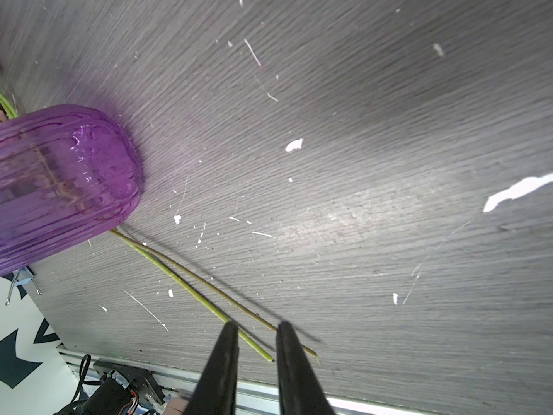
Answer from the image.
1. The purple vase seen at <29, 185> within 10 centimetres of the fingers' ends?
no
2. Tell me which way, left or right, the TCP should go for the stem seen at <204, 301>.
left
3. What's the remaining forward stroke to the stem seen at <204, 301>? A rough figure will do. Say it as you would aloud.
thirteen centimetres
